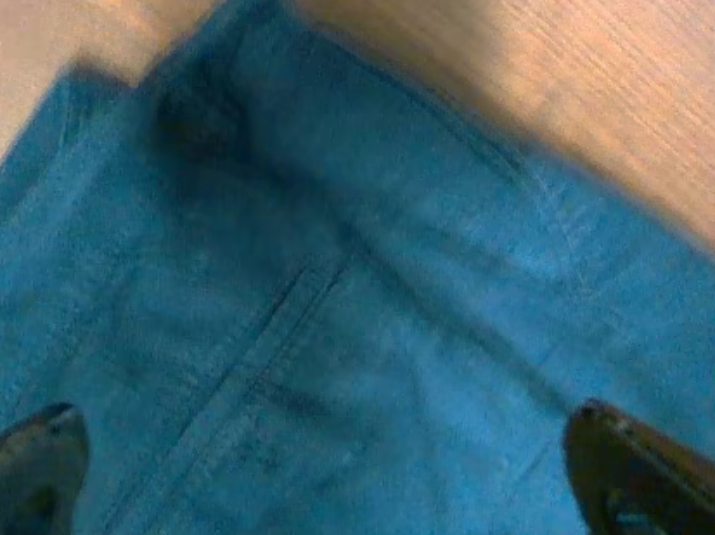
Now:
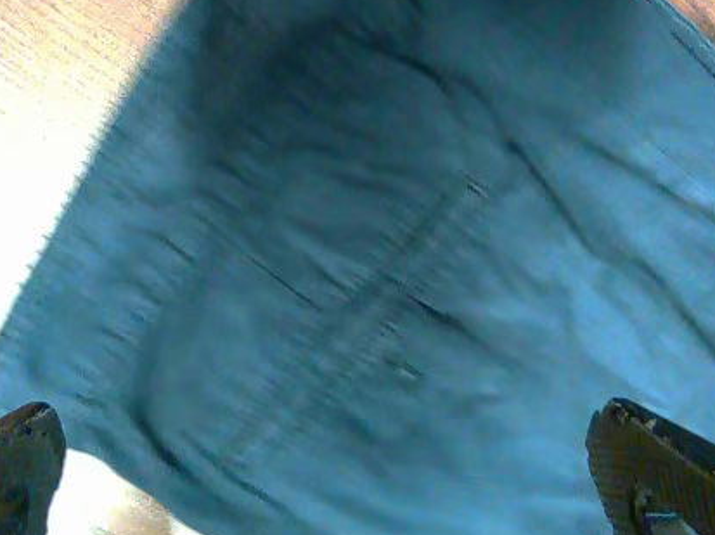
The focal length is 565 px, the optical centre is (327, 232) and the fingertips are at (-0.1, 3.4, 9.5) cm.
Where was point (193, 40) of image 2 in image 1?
[31, 160]
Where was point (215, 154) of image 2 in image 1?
[59, 261]
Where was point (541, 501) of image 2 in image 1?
out of view
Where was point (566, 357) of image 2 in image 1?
[417, 424]
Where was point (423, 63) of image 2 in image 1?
[252, 165]
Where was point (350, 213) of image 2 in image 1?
[198, 303]
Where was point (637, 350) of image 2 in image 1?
[485, 411]
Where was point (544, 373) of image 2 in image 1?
[397, 442]
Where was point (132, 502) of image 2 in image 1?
out of view
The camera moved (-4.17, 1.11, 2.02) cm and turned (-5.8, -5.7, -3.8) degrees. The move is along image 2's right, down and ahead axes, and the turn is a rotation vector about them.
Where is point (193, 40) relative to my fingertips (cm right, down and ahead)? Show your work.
Same point in image 1: (31, 160)
Lens distortion: small
Corrected for the turn = (31, 160) rotated by (5.8, 5.7, 3.8) degrees = (101, 88)
Shift in x = 101 - 193 = -92 px
Pixels from centre = 101 - 327 = -226 px
Depth = (focal length * move right - pixels from centre * move ahead) / shift = (565 * (-4.17) - (-226) * 2.02) / (-92) = (-2356.05 - (-456.52)) / (-92) = -1899.53 / (-92) = 20.6 cm
Right of the camera = (x - centre x) * depth / focal length = (193 - 327) * 20.6 / 565 = -4.9 cm
Down from the camera = (y - centre y) * depth / focal length = (40 - 232) * 20.6 / 565 = -7.0 cm
From the fingertips = (right, down, depth) - fingertips = (-4.9, -7.0, 20.6) - (-0.1, 3.4, 9.5) = (-4.8, -10.4, 11.1) cm
Between the fingers? no
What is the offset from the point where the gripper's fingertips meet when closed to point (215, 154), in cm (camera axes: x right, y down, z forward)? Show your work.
Same point in image 1: (59, 261)
Lens distortion: small
Corrected for the turn = (59, 261) rotated by (5.8, 5.7, 3.8) degrees = (125, 188)
Shift in x = 125 - 215 = -90 px
Pixels from centre = 125 - 327 = -202 px
Depth = (focal length * move right - pixels from centre * move ahead) / shift = (565 * (-4.17) - (-202) * 2.02) / (-90) = (-2356.05 - (-408.04)) / (-90) = -1948.01 / (-90) = 21.6 cm
Right of the camera = (x - centre x) * depth / focal length = (215 - 327) * 21.6 / 565 = -4.3 cm
Down from the camera = (y - centre y) * depth / focal length = (154 - 232) * 21.6 / 565 = -3.0 cm
From the fingertips = (right, down, depth) - fingertips = (-4.3, -3.0, 21.6) - (-0.1, 3.4, 9.5) = (-4.2, -6.4, 12.1) cm
Between the fingers? no
